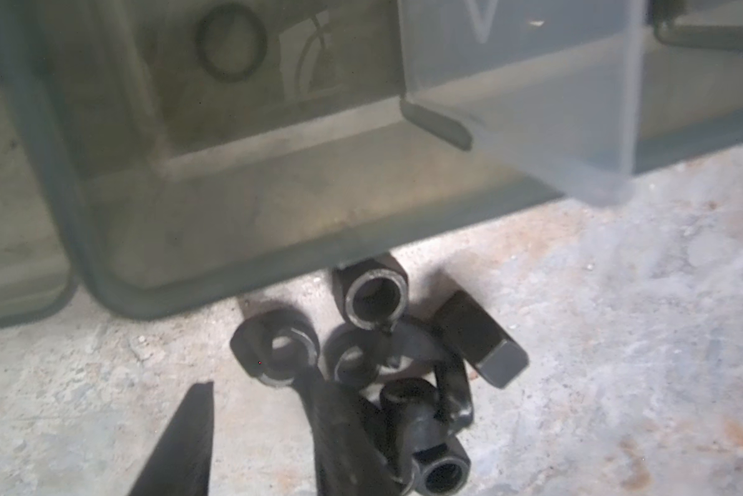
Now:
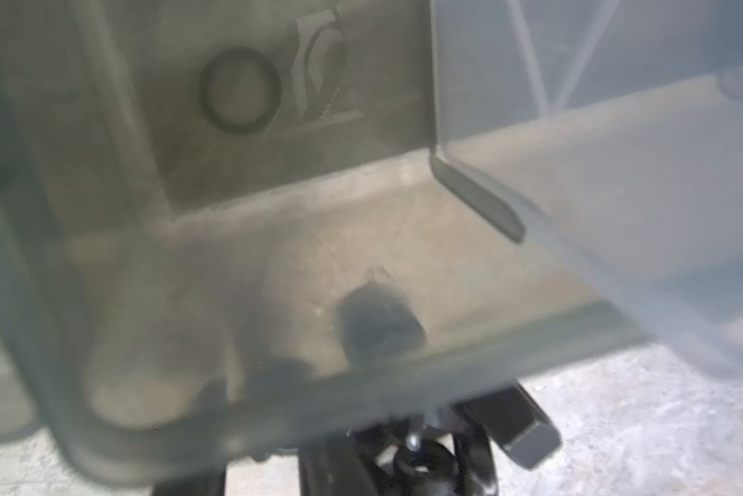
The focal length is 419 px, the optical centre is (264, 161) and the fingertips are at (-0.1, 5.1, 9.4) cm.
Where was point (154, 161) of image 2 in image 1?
[157, 108]
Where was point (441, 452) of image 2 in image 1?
[424, 384]
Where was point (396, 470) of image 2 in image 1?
[383, 402]
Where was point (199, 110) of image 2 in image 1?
[196, 60]
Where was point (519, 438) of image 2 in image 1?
[490, 355]
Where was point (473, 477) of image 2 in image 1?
[450, 398]
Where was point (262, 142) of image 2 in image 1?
[252, 89]
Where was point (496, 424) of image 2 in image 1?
[469, 348]
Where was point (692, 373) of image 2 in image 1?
[655, 311]
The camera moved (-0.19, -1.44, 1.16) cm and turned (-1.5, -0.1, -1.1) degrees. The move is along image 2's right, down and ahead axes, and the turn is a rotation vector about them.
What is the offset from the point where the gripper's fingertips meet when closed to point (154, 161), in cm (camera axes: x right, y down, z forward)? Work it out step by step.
In image 1: (157, 108)
Lens distortion: small
Corrected for the turn = (157, 108) rotated by (1.5, 0.1, 1.1) degrees = (159, 95)
Parallax in y = 95 − 161 = -66 px
Pixels from centre = 95 − 161 = -66 px
Depth = (focal length × move down − pixels from centre × move ahead) / parallax = (419 × (-1.44) − (-66) × 1.16) / (-66) = (-603.36 − (-76.56)) / (-66) = -526.8 / (-66) = 8.0 cm
Right of the camera = (x − centre x) × depth / focal length = (154 − 264) × 8.0 / 419 = -2.1 cm
Down from the camera = (y − centre y) × depth / focal length = (161 − 161) × 8.0 / 419 = 0.0 cm
From the fingertips = (right, down, depth) − fingertips = (-2.1, 0.0, 8.0) − (-0.1, 5.1, 9.4) = (-2.0, -5.1, -1.4) cm
If I closed now, would that point be between the fingertips? no
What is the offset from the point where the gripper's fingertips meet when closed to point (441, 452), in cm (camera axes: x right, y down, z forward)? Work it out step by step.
In image 1: (424, 384)
Lens distortion: small
Corrected for the turn = (424, 384) rotated by (1.5, 0.1, 1.1) degrees = (419, 373)
Parallax in y = 373 − 452 = -79 px
Pixels from centre = 373 − 161 = 212 px
Depth = (focal length × move down − pixels from centre × move ahead) / parallax = (419 × (-1.44) − 212 × 1.16) / (-79) = (-603.36 − 245.92) / (-79) = -849.28 / (-79) = 10.8 cm
Right of the camera ≈ 4.6 cm
Down from the camera ≈ 7.0 cm
From the fingertips = (right, down, depth) − fingertips = (4.6, 7.0, 10.8) − (-0.1, 5.1, 9.4) = (4.7, 1.9, 1.4) cm
If I closed now, would that point be between the fingertips? no
